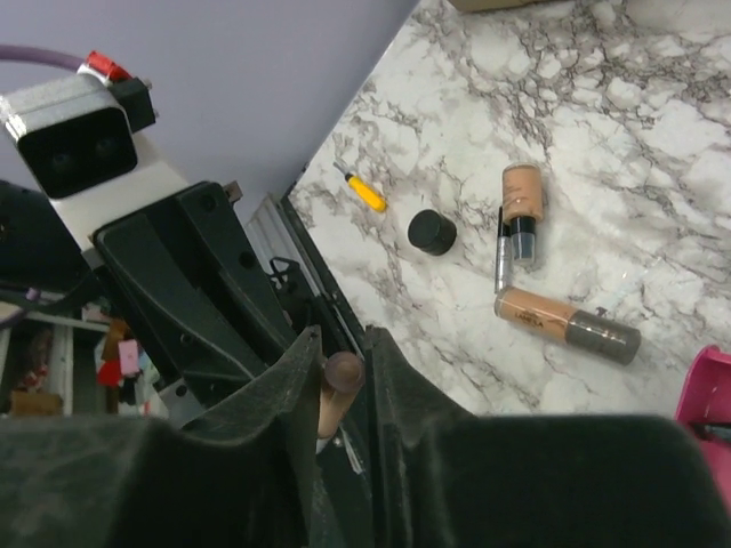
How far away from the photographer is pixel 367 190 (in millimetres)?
609

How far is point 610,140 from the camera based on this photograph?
40.4 cm

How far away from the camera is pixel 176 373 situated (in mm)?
226

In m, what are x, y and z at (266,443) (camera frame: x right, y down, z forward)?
(-0.013, 0.021, 0.058)

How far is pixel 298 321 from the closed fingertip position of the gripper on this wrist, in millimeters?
478

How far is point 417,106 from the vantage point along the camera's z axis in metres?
0.604

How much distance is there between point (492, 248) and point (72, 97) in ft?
1.251

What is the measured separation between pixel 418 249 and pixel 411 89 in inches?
9.62

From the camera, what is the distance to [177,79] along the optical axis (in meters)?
0.645

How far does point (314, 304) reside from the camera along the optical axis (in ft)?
2.079

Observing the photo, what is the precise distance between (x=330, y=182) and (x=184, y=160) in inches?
9.60

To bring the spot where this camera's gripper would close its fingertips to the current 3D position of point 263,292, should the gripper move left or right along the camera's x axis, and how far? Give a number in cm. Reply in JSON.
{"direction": "left", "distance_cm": 4.2}

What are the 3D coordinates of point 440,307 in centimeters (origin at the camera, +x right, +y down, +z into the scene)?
(7.8, 3.3, 49.0)

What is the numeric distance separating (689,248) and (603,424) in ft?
1.255

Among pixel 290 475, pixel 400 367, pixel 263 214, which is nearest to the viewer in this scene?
pixel 290 475

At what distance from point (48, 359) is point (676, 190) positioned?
2.958 m

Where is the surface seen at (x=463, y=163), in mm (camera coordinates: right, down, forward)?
(110, -132, 521)

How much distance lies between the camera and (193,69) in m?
0.645

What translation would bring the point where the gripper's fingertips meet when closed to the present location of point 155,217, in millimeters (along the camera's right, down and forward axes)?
(-91, -47, 54)

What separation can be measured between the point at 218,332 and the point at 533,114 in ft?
1.367

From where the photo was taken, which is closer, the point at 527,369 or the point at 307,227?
the point at 527,369

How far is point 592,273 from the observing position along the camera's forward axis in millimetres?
385

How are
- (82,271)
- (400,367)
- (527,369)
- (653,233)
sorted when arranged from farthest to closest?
(527,369) → (653,233) → (82,271) → (400,367)

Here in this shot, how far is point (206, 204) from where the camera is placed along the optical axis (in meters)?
0.208

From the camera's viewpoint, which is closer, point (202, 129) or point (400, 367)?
point (400, 367)

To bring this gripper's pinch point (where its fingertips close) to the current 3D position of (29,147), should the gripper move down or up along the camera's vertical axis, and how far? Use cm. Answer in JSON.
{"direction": "up", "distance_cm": 6.9}

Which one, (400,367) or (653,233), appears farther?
(653,233)
